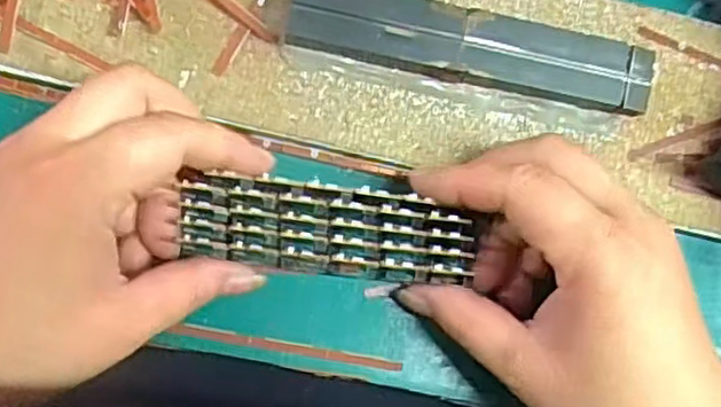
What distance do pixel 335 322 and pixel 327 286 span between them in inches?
0.59

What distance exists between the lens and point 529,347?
0.256 meters

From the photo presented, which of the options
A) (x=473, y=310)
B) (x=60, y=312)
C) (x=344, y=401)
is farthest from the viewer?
(x=344, y=401)

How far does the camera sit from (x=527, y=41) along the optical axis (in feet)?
0.963

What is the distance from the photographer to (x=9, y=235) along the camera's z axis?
221 millimetres

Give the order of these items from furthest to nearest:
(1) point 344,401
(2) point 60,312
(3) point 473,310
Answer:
(1) point 344,401 > (3) point 473,310 > (2) point 60,312

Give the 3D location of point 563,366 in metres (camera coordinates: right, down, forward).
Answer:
(0.066, 0.053, 0.248)

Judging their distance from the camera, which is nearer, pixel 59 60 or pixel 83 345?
pixel 83 345

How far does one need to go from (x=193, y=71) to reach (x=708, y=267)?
227 millimetres

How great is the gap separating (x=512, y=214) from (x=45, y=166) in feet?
0.474

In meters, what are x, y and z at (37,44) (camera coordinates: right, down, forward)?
(-0.119, -0.059, 0.293)

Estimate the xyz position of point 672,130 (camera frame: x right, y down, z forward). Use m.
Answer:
(0.129, -0.030, 0.315)

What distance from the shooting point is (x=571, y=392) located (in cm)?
24.6

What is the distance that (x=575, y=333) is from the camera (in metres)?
0.244

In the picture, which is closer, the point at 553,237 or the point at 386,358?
the point at 553,237

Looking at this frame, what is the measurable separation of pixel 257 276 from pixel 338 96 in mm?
76

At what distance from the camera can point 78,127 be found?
0.805 ft

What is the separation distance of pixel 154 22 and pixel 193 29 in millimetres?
15

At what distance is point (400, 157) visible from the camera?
0.301 m

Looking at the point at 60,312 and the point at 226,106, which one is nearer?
the point at 60,312

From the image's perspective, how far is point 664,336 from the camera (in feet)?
0.776

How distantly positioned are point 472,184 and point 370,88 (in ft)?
0.212

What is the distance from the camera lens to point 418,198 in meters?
0.280
